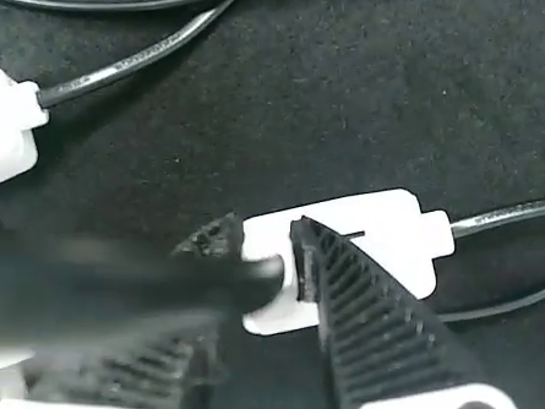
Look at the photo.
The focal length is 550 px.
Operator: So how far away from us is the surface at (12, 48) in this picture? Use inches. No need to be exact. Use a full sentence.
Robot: The distance from the camera to the surface at (12, 48) is 6 inches.
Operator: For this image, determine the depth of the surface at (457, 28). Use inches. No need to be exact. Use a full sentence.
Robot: The depth of the surface at (457, 28) is 6 inches.
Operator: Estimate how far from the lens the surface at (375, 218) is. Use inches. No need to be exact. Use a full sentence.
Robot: Seen from the camera, the surface at (375, 218) lies at a depth of 5 inches.
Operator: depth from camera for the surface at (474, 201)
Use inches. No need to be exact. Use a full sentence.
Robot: Seen from the camera, the surface at (474, 201) lies at a depth of 6 inches.
